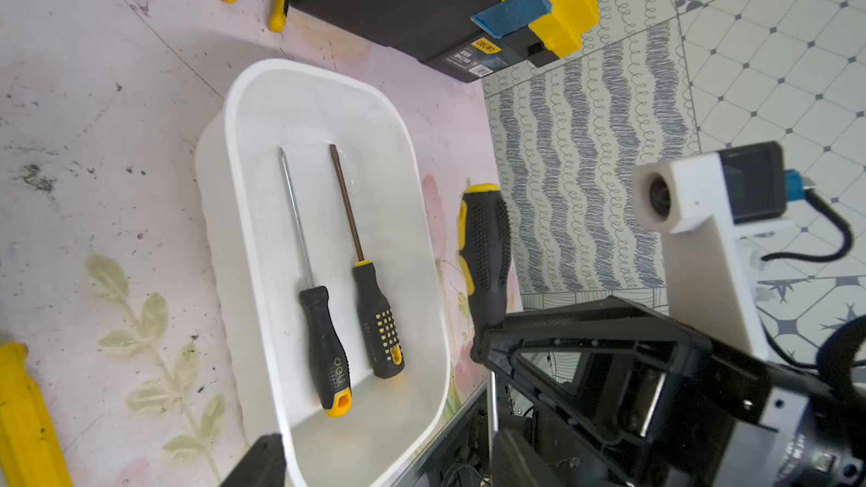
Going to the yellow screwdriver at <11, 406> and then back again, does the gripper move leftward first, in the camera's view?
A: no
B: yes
B
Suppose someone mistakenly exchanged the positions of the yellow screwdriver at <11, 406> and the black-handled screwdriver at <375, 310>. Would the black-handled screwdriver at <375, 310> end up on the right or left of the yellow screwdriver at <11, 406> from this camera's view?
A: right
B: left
B
